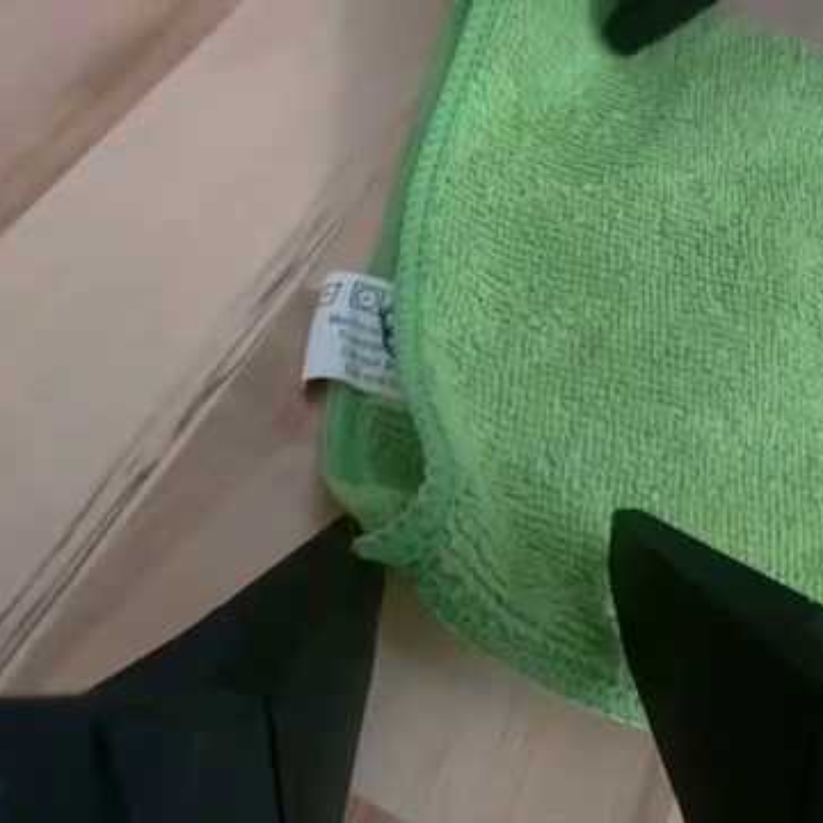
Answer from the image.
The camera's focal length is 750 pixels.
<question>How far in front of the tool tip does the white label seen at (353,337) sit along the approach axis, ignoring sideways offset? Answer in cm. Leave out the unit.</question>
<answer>1.9</answer>
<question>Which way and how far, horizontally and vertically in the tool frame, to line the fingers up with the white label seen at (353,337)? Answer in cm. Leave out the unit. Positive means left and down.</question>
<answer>+2.2, -2.6</answer>
